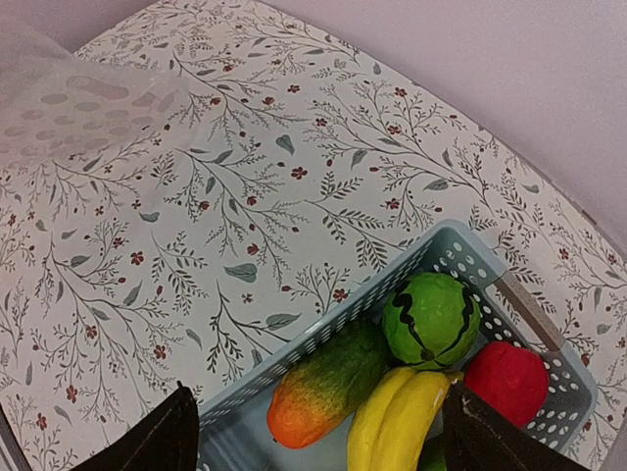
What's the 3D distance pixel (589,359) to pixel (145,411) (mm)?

467 millimetres.

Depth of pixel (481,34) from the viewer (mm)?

319 millimetres.

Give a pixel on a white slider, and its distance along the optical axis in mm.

Not in the image.

